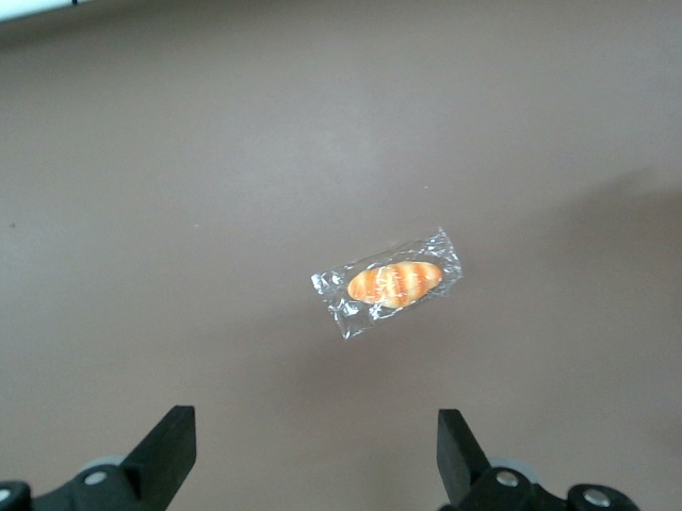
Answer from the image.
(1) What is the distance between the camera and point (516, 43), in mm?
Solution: approx. 575 mm
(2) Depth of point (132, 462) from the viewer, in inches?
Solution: approx. 4.4 in
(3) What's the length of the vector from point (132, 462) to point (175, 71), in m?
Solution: approx. 0.590 m
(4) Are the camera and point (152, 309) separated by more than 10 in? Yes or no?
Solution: yes
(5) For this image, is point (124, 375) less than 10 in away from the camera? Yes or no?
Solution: no
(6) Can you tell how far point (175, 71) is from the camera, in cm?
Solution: approx. 57.4 cm
